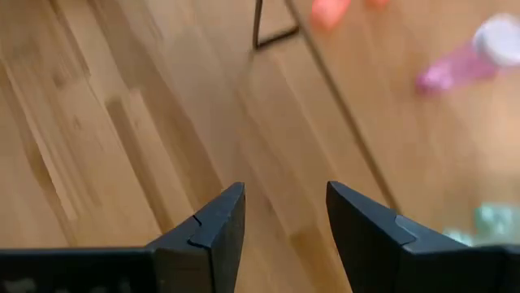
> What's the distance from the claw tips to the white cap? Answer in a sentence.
Right now, the white cap is 149 mm from the gripper tips.
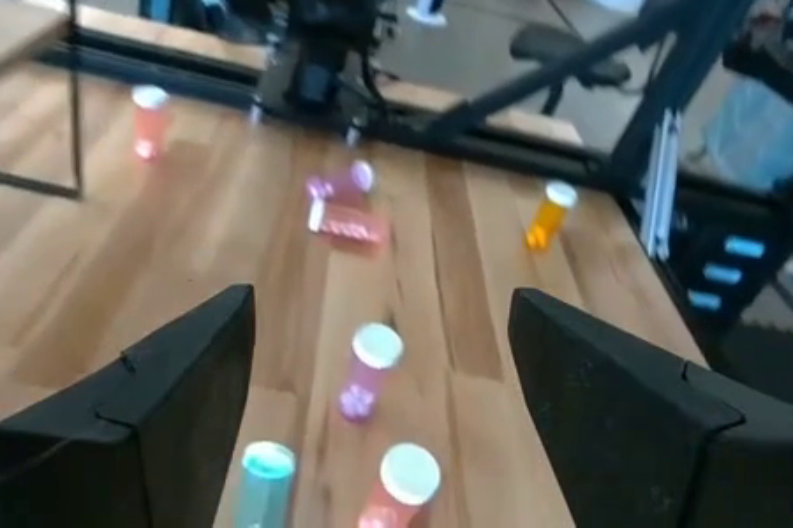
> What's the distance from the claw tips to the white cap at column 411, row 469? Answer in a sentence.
Right now, the white cap at column 411, row 469 is 179 mm from the gripper tips.
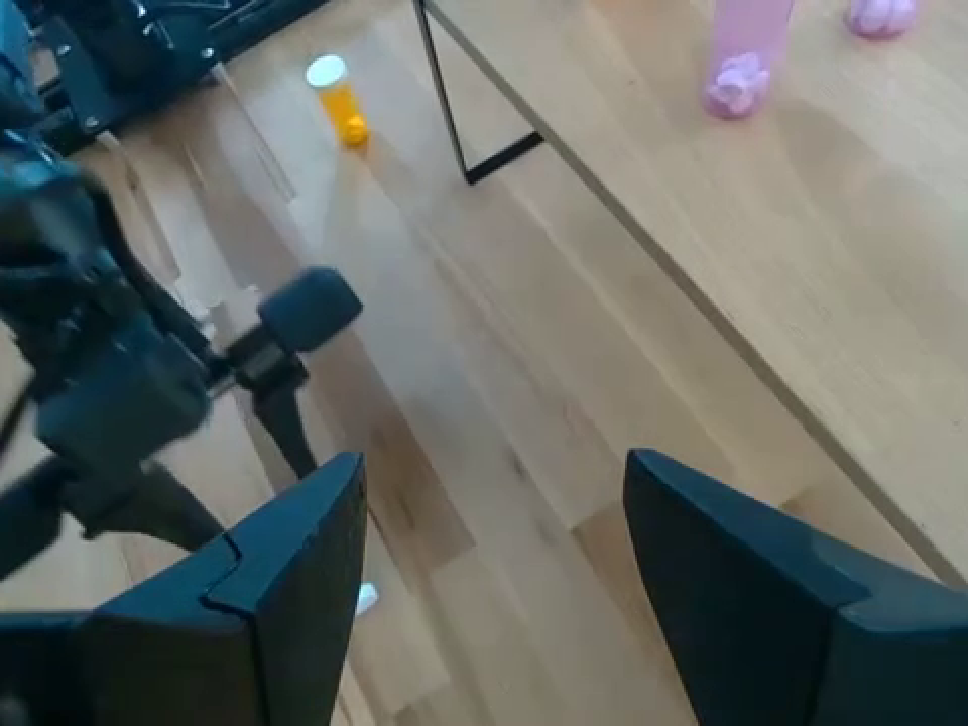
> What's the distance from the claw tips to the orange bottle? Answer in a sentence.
Right now, the orange bottle is 391 mm from the gripper tips.
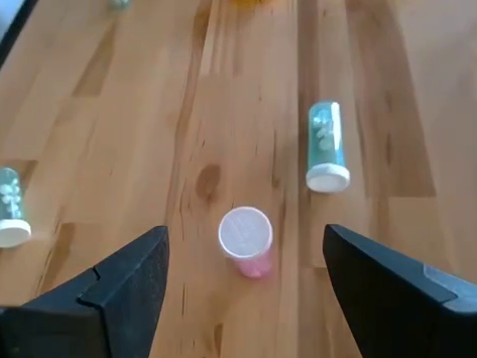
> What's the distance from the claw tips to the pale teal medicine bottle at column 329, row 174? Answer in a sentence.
Right now, the pale teal medicine bottle at column 329, row 174 is 116 mm from the gripper tips.
